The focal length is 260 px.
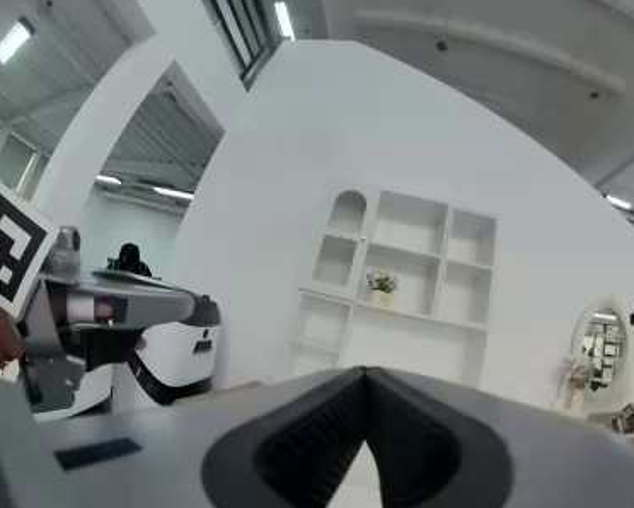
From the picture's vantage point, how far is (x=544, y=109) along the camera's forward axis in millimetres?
3232

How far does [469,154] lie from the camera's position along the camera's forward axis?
61.85 inches

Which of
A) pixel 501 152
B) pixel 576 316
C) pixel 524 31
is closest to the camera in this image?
pixel 576 316

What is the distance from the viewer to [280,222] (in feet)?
5.593

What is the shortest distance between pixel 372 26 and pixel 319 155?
4.213m

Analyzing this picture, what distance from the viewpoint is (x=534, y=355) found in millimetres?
1163

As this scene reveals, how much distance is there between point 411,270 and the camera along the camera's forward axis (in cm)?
145.7

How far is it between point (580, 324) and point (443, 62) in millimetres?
4717

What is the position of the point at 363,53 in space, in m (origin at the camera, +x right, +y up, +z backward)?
(0.380, 1.940, -2.054)

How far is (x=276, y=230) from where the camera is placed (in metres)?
1.693

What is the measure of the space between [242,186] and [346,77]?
132.6 cm

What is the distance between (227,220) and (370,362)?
52.07 inches

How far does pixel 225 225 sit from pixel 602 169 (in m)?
6.354

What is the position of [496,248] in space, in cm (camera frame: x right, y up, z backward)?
(95.2, 2.4, -115.5)

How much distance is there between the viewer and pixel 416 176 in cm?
159.8

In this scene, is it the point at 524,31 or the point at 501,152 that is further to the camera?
the point at 524,31

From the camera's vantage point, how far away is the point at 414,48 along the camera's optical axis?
143.00 inches

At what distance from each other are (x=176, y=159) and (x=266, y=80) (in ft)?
6.090

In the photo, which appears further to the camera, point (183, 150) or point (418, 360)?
point (183, 150)

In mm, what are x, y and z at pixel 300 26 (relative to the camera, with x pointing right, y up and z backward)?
(-446, 3858, -3536)

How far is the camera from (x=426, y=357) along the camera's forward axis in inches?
51.87

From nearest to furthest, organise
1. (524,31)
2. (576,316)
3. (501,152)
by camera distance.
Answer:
(576,316) → (501,152) → (524,31)

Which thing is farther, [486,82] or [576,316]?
[486,82]
